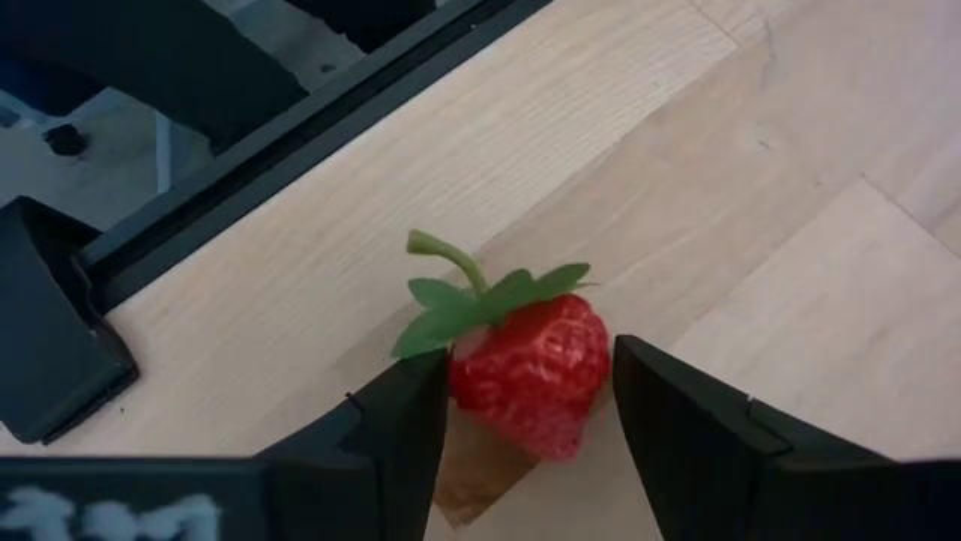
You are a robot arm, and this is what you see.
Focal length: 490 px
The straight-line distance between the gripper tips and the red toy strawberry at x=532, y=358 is 0.8 inches.
